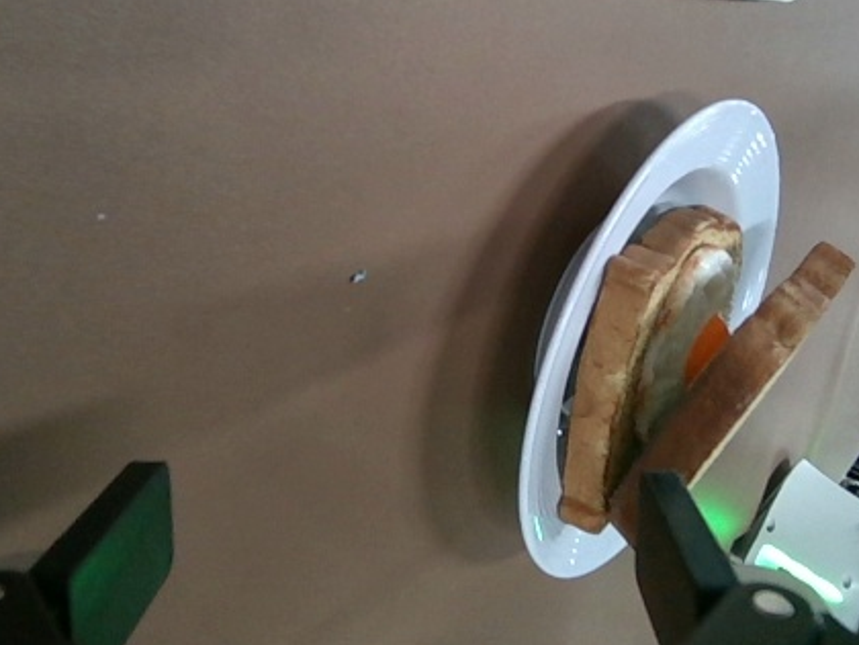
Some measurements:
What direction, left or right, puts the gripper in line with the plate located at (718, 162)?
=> right
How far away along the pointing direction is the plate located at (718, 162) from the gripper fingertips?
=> 18.3 cm
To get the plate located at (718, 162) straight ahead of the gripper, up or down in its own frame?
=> up
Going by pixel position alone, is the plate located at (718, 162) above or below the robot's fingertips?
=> above
